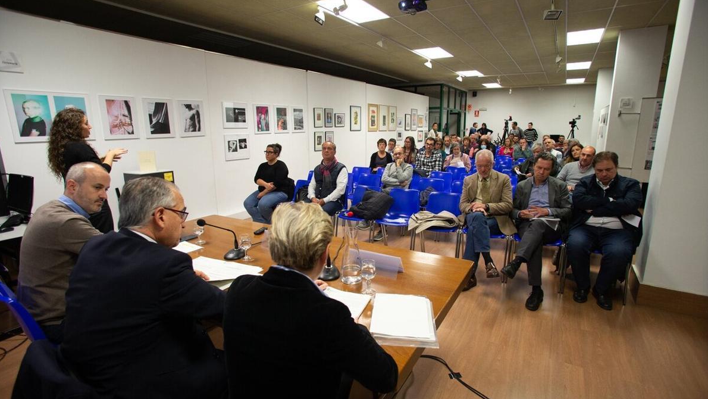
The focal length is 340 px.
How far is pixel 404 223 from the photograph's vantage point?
3923 mm

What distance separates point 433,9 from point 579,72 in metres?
8.33

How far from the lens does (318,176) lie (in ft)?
15.3

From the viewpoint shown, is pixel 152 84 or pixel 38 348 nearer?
pixel 38 348

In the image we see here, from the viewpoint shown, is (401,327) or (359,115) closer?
(401,327)

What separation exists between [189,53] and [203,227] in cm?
367

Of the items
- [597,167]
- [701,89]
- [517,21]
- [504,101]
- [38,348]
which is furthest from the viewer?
[504,101]

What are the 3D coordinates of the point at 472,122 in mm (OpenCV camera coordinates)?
(5566, -3584, 16128)

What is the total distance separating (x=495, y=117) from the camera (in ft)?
51.3

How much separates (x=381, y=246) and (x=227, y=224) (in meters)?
1.30

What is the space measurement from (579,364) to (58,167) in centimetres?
428

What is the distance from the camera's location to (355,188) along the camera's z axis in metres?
4.55

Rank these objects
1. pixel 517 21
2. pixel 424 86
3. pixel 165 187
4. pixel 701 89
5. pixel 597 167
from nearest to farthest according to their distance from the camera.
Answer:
pixel 165 187 → pixel 701 89 → pixel 597 167 → pixel 517 21 → pixel 424 86

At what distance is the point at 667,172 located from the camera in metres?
2.82

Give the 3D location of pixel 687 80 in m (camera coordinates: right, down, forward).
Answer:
(2.60, -0.93, 2.68)

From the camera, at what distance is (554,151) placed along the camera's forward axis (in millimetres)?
6816

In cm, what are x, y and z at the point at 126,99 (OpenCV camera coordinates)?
(-286, -126, 433)

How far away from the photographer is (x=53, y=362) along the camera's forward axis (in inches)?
39.1

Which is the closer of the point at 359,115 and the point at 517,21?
the point at 517,21

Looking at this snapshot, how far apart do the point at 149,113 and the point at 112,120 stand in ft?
1.56

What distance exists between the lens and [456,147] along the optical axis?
21.2 ft

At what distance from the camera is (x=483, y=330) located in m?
2.70

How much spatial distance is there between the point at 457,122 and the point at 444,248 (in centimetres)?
1237
